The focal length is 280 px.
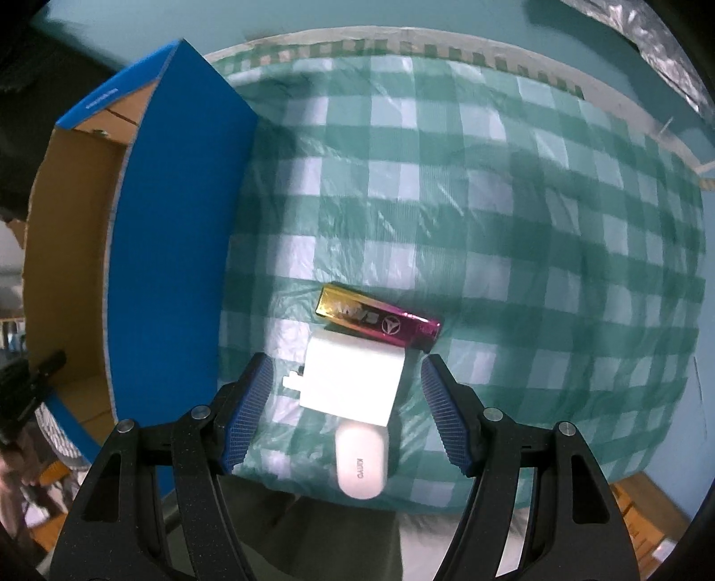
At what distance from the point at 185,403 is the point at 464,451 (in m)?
0.181

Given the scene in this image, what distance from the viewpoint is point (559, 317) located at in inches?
6.18

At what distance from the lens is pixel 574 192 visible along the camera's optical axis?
15.0 cm

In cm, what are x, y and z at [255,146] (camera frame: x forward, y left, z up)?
(19.3, 7.3, 11.4)

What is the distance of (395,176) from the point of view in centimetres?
17.6

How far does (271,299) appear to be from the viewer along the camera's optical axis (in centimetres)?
19.4

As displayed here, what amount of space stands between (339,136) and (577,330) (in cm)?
23.3

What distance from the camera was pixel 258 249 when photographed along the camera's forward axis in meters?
0.195

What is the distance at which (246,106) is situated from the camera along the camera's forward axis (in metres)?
0.168

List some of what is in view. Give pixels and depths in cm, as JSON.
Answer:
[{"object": "white oval case", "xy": [362, 460], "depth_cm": 16.0}, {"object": "gold-pink bar", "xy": [380, 320], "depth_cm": 17.0}, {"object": "green checked cloth", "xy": [513, 223], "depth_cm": 16.2}, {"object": "white plug adapter", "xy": [352, 380], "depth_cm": 15.6}]

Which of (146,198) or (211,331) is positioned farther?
(211,331)

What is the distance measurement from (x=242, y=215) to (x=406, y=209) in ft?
0.398

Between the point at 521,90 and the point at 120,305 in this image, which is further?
the point at 521,90

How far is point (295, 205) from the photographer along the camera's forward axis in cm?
18.9

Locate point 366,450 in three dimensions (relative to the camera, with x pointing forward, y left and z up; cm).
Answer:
(15.9, -1.3, -10.7)

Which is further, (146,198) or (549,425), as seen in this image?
(549,425)

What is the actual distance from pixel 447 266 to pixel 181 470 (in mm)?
175

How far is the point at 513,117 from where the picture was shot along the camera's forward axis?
0.156 meters
